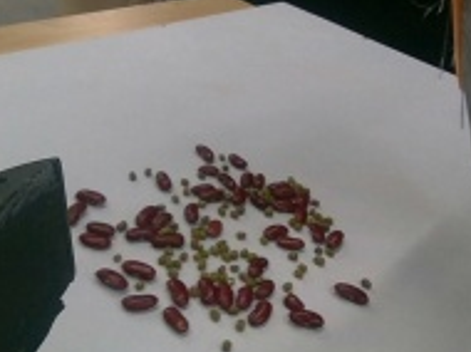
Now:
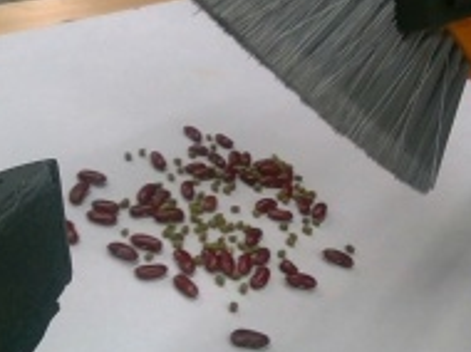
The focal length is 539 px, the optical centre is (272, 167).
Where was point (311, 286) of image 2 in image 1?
[317, 325]
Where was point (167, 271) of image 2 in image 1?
[157, 303]
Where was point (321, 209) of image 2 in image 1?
[336, 238]
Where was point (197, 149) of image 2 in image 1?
[207, 170]
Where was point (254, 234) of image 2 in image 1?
[259, 264]
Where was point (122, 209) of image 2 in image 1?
[118, 232]
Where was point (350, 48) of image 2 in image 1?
moved
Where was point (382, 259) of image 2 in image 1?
[403, 296]
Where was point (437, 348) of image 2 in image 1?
out of view
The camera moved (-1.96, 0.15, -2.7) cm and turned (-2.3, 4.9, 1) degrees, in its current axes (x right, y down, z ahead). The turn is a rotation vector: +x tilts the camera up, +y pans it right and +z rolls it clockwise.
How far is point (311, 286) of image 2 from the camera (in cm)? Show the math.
Same point in image 1: (317, 325)
Lens distortion: small
Corrected for the turn = (317, 325) rotated by (2.3, -4.9, -1) degrees = (273, 301)
Parallax in x = 273 - 311 = -38 px
Pixels from centre = 273 - 272 = 1 px
Depth = (focal length * move right - pixels from centre * move ahead) / parallax = (539 * (-1.96) - 1 * (-2.7)) / (-38) = (-1056.44 - (-2.7)) / (-38) = -1053.74 / (-38) = 27.7 cm
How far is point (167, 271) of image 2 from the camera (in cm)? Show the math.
Same point in image 1: (157, 303)
Lens distortion: small
Corrected for the turn = (157, 303) rotated by (2.3, -4.9, -1) degrees = (111, 285)
Parallax in x = 111 - 167 = -56 px
Pixels from centre = 111 - 272 = -161 px
Depth = (focal length * move right - pixels from centre * move ahead) / parallax = (539 * (-1.96) - (-161) * (-2.7)) / (-56) = (-1056.44 - 434.7) / (-56) = -1491.14 / (-56) = 26.6 cm
